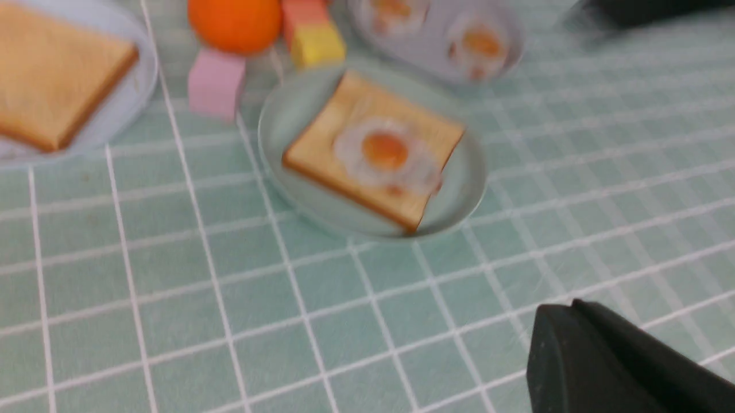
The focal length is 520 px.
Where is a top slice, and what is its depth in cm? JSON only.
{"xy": [65, 62], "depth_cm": 37.1}
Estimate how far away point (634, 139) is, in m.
0.51
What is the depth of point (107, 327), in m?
0.30
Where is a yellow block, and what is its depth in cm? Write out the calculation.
Location: (317, 43)
Opposite edges: (291, 49), (342, 40)
Apparent size = √((342 − 291)² + (49 − 40)²) = 52 px
Actual size ≈ 4.5 cm
Depth = focal length × actual size ÷ apparent size = 520 × 4.5 ÷ 52 = 45.0 cm
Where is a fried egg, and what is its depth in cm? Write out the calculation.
Location: (386, 158)
Opposite edges: (334, 143), (440, 166)
Apparent size = √((440 − 334)² + (166 − 143)²) = 108 px
Actual size ≈ 8.3 cm
Depth = focal length × actual size ÷ apparent size = 520 × 8.3 ÷ 108 = 40.0 cm
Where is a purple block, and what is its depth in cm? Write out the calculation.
Location: (218, 69)
Opposite edges: (207, 116), (223, 53)
Apparent size = √((223 − 207)² + (116 − 53)²) = 65 px
Actual size ≈ 4.9 cm
Depth = focal length × actual size ÷ apparent size = 520 × 4.9 ÷ 65 = 39.2 cm
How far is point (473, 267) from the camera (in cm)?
38.0
